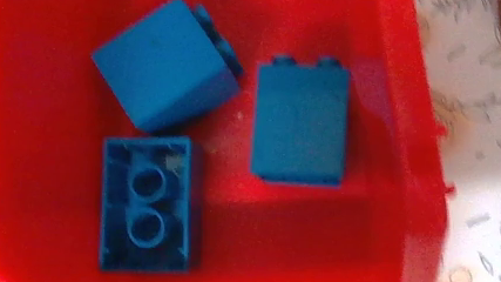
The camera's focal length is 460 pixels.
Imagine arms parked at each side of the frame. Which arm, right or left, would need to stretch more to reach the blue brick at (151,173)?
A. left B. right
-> B.
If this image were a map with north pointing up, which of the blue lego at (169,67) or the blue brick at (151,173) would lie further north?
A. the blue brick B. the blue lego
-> B.
